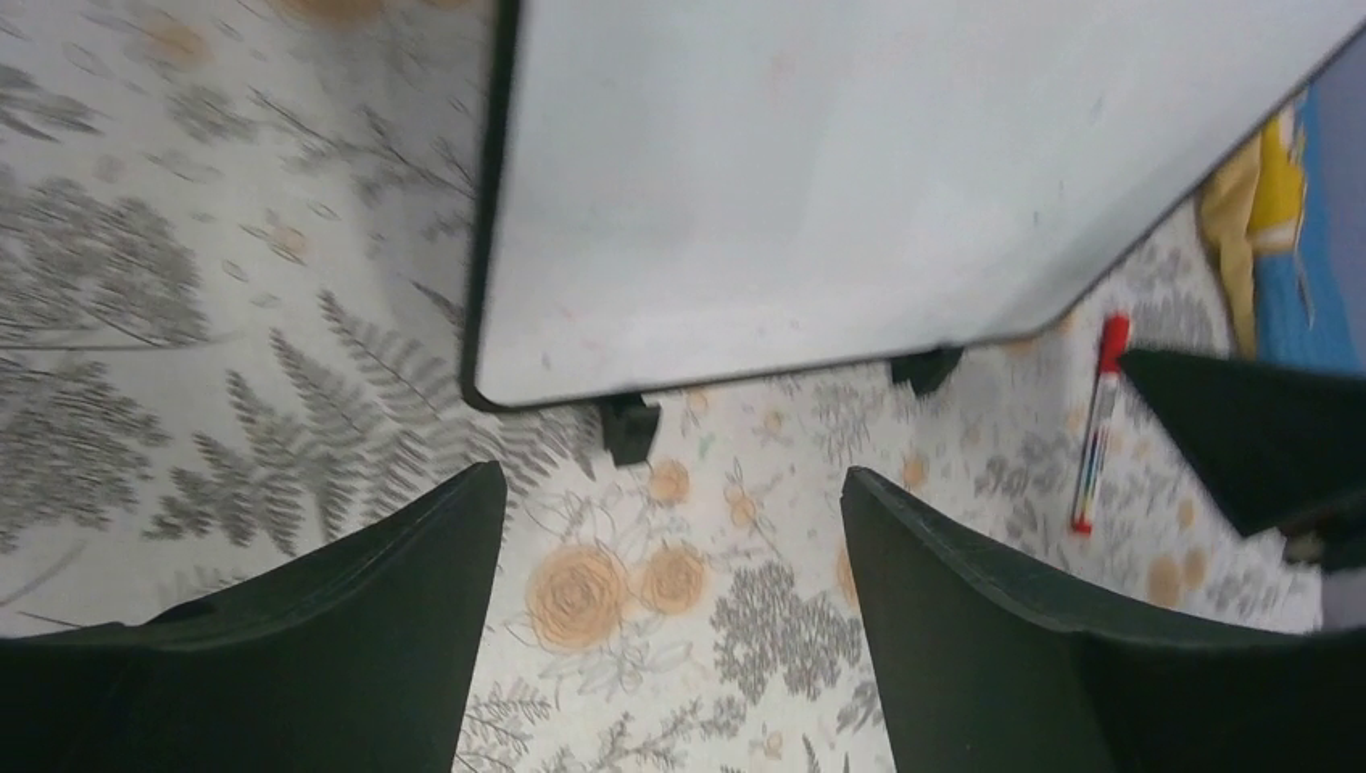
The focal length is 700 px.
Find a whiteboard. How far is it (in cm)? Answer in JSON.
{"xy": [822, 181], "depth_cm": 19.5}
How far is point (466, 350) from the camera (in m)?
0.20
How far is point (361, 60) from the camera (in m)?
0.24
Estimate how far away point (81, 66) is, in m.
0.20
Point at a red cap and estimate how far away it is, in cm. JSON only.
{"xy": [1117, 322], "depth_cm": 43.0}
